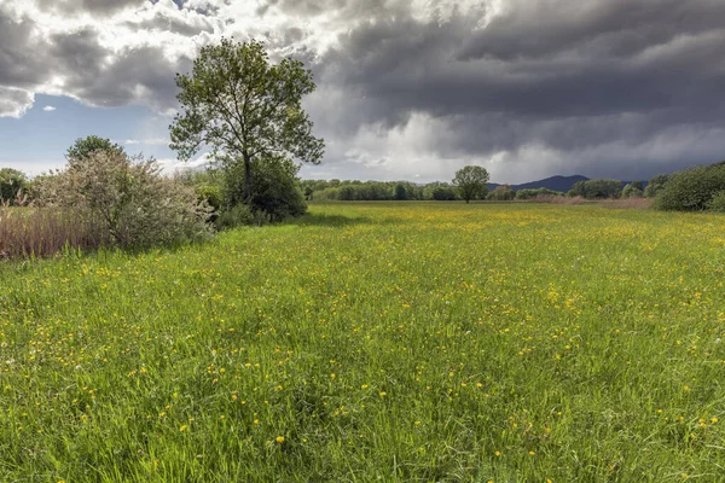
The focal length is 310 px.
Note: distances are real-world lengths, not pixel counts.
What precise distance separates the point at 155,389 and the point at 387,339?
2.72 meters

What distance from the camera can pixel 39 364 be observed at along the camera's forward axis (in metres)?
3.76

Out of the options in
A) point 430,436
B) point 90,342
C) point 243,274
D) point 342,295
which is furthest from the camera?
point 243,274

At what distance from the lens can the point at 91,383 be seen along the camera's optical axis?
3.38 m

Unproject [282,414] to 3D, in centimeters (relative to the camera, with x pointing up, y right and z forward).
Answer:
(-167, -77, 299)

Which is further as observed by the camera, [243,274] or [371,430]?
[243,274]

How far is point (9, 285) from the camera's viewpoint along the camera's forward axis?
654 cm

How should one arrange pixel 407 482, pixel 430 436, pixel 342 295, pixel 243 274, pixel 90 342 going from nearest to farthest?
pixel 407 482, pixel 430 436, pixel 90 342, pixel 342 295, pixel 243 274

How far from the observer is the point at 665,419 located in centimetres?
296

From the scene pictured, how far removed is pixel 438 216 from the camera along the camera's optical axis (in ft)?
99.0

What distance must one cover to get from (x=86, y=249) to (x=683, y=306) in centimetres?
1588

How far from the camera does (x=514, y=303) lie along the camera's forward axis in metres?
5.93

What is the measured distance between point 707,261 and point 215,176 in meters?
28.0

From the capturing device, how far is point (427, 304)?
5.82m

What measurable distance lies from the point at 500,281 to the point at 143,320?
23.4 feet

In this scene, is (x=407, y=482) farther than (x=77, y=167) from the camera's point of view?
No

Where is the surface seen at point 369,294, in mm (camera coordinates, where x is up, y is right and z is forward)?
(-1072, 135, 6332)

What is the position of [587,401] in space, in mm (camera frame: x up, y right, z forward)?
(-1636, 2303, 3174)

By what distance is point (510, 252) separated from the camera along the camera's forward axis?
11.0 meters

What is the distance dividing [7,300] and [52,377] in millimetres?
3843

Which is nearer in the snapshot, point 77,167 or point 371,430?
point 371,430

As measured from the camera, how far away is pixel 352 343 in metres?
4.28

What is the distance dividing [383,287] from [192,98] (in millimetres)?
23310
